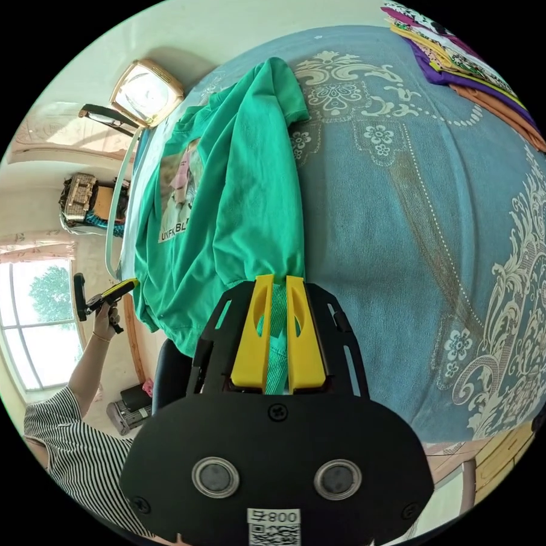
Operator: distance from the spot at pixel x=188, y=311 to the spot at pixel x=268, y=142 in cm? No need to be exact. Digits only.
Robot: 31
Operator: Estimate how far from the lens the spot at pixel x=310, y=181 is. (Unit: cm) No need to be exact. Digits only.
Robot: 19
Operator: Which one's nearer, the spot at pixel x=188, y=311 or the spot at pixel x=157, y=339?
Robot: spot at pixel x=188, y=311
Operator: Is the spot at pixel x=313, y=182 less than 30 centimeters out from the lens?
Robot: Yes.
